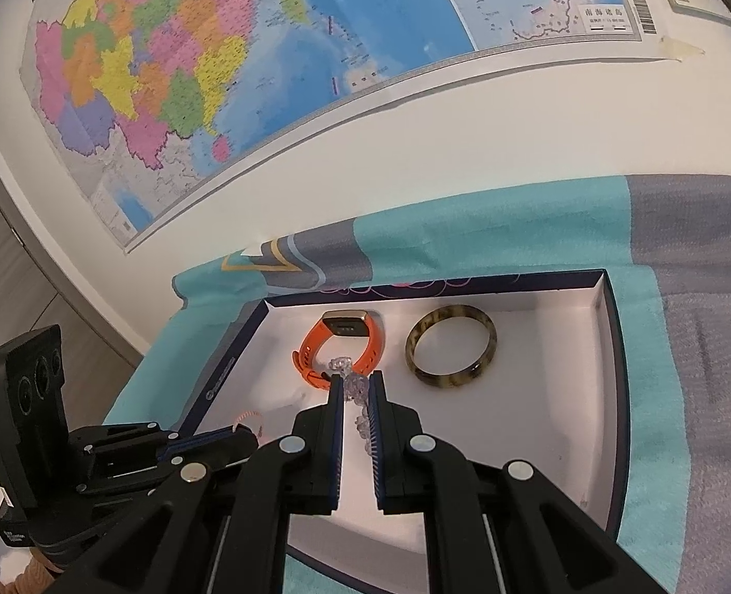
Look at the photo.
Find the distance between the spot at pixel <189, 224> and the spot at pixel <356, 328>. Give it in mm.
352mm
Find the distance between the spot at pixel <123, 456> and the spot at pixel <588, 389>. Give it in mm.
275mm
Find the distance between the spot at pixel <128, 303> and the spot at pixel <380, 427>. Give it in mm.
1166mm
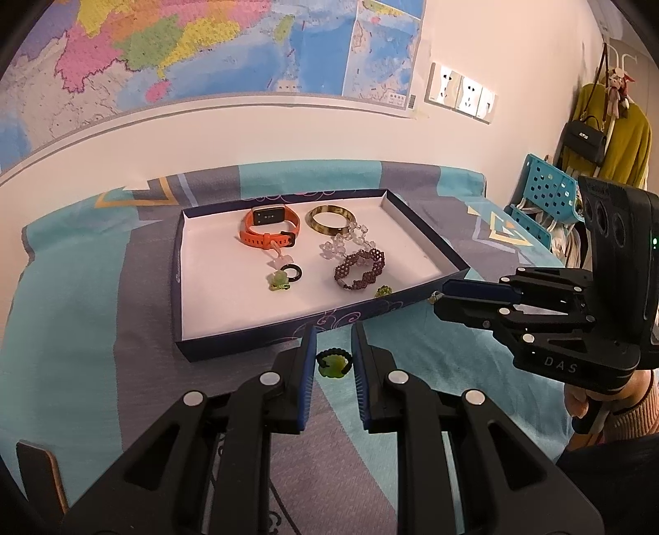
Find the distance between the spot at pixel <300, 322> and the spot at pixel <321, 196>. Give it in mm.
206mm
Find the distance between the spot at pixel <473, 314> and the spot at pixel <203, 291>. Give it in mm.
225mm
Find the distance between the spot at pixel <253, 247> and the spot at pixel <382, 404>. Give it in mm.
238mm
